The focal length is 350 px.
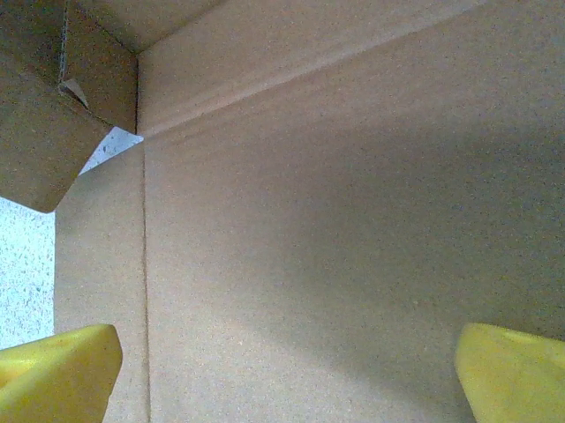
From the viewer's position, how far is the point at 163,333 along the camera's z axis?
16.8cm

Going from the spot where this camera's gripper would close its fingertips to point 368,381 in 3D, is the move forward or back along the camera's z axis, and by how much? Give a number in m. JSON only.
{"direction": "forward", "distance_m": 0.018}

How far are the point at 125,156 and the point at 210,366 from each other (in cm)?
12.5

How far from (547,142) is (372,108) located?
50 millimetres

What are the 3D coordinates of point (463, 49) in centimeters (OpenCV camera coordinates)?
(5.3, -4.9, 10.1)

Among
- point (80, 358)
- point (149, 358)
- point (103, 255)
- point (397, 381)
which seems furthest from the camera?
point (103, 255)

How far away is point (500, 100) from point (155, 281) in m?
0.162

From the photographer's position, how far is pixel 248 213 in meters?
0.143

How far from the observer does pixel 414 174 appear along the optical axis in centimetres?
10.6

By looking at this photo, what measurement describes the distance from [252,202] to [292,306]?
0.146 ft

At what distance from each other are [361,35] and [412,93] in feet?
0.098

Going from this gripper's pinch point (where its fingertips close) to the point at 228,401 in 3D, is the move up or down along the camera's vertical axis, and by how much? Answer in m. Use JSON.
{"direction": "down", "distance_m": 0.043}

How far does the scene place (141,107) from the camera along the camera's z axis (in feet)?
0.627

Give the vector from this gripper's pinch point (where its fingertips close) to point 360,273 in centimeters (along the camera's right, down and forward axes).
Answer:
(2.4, -1.5, 2.1)

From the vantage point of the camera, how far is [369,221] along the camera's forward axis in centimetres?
11.4

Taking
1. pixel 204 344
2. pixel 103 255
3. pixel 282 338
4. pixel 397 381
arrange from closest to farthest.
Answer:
pixel 397 381 < pixel 282 338 < pixel 204 344 < pixel 103 255

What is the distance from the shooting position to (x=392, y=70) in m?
0.113

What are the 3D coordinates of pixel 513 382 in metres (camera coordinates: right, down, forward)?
(0.049, 0.036, 0.073)

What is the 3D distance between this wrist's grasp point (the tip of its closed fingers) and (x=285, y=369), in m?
0.042

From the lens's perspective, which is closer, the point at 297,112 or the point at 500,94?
the point at 500,94

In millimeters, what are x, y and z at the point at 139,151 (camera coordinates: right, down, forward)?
(-79, -35, 190)

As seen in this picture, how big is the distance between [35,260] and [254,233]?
0.209 meters

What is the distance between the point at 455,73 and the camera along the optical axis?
0.334 feet

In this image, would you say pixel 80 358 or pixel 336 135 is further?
pixel 336 135

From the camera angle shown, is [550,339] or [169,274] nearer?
[550,339]

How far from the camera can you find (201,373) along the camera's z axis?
0.500ft

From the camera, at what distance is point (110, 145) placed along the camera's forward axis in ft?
0.679
